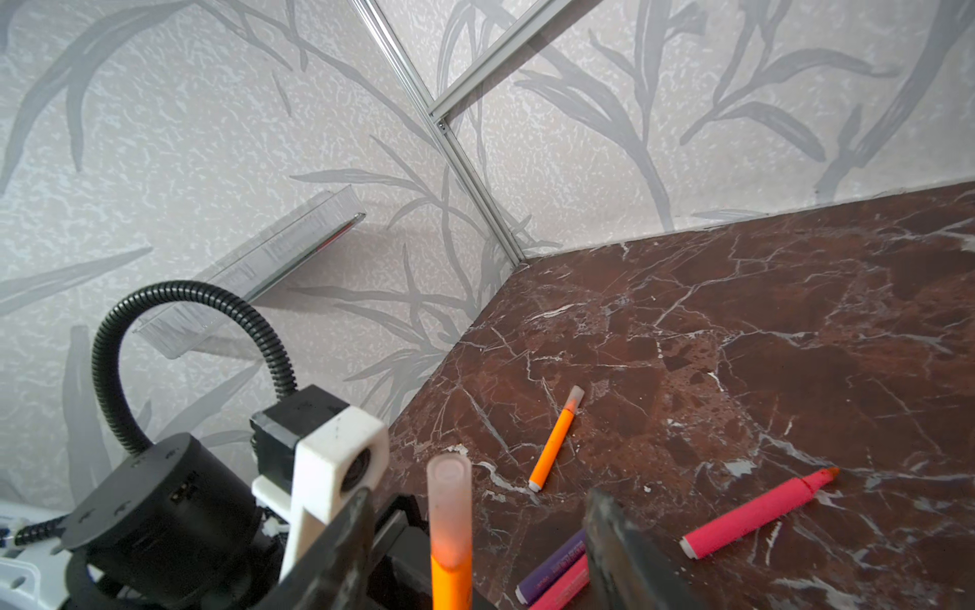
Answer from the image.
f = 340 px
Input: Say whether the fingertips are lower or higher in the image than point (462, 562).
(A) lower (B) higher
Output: (B) higher
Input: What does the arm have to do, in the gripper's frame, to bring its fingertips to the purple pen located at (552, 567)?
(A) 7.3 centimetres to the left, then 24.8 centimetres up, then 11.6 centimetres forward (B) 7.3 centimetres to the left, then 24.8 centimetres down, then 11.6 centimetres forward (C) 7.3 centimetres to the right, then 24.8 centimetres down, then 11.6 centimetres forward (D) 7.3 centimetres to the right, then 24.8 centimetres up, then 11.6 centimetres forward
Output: (C) 7.3 centimetres to the right, then 24.8 centimetres down, then 11.6 centimetres forward
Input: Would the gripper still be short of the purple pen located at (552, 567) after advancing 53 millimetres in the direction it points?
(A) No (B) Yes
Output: (B) Yes
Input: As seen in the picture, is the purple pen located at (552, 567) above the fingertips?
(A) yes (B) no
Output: (B) no
